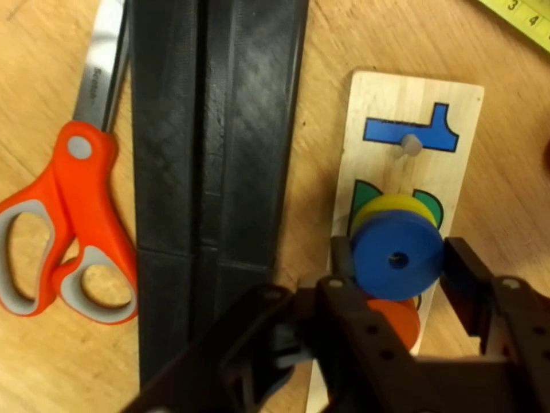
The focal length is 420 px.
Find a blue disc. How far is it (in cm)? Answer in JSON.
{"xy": [396, 241], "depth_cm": 15.8}
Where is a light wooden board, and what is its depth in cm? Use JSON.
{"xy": [393, 98], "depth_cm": 16.9}
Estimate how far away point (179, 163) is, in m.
0.17
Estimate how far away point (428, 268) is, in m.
0.16
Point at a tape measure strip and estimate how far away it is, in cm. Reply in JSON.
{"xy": [546, 19], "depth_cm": 15.6}
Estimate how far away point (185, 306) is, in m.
0.20
